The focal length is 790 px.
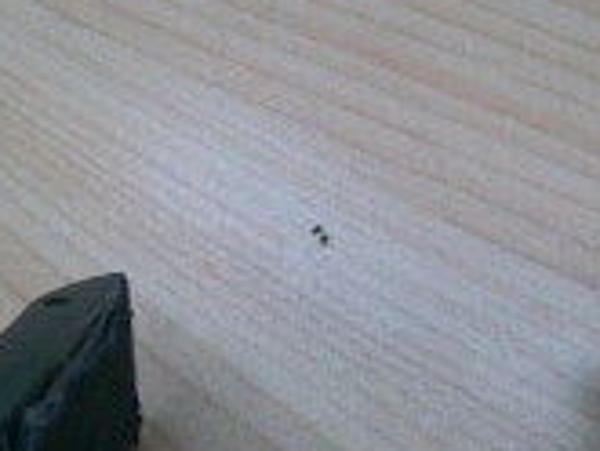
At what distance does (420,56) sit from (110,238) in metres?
0.062

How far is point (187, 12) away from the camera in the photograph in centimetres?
14.9

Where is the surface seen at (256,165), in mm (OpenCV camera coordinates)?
(-7, -10, 129)

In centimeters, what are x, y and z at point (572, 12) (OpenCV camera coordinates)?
(5.1, -3.9, 14.6)

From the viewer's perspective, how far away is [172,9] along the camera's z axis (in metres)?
0.149

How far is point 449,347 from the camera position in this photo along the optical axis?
0.111m

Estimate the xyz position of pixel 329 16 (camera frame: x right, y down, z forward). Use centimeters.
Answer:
(0.6, -3.8, 14.7)

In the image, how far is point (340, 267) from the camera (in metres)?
0.119

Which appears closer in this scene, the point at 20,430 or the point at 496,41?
the point at 20,430

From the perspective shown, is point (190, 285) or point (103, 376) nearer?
point (103, 376)

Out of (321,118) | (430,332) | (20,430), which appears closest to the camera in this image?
(20,430)

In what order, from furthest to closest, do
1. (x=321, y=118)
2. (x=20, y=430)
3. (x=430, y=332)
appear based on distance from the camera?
(x=321, y=118) → (x=430, y=332) → (x=20, y=430)

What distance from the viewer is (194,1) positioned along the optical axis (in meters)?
0.150

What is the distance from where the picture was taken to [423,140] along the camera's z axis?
131 mm

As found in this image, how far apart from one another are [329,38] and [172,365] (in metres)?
0.067

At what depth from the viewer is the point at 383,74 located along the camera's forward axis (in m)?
0.139

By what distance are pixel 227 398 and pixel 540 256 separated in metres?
0.051

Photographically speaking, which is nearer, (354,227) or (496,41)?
(354,227)

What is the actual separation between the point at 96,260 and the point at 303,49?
53mm

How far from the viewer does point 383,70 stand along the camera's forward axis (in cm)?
13.9

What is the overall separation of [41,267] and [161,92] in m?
0.037

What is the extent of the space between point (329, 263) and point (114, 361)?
0.143ft

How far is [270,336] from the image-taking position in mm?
113
